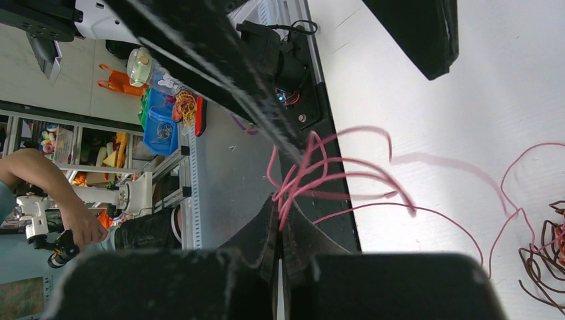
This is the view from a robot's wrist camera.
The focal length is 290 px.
### For the point at (x=58, y=98) and the point at (x=216, y=70), how much farther from the camera is the first, in inches? Round it. Spell it out.
eighty-four inches

### Need the farther of the point at (x=29, y=113) and the point at (x=446, y=203) from the camera.
the point at (x=29, y=113)

### what is distance of the point at (x=318, y=201) to the camera
(Unit: inches) Round it. Spell it out.
eighteen inches

### Can you tell how far the point at (x=62, y=139) is from the camera, in inches? Round it. Spell it out.
ninety inches

### What's the z-distance of the point at (x=369, y=191) from the camera, in inches? Round it. Spell it out.
sixteen inches

